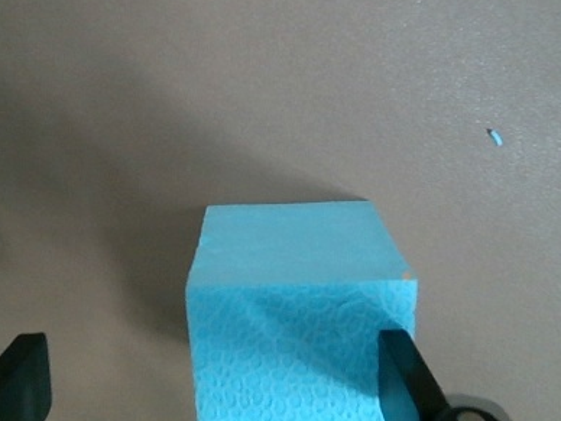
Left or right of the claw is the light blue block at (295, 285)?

right

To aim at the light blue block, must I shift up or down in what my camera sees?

up

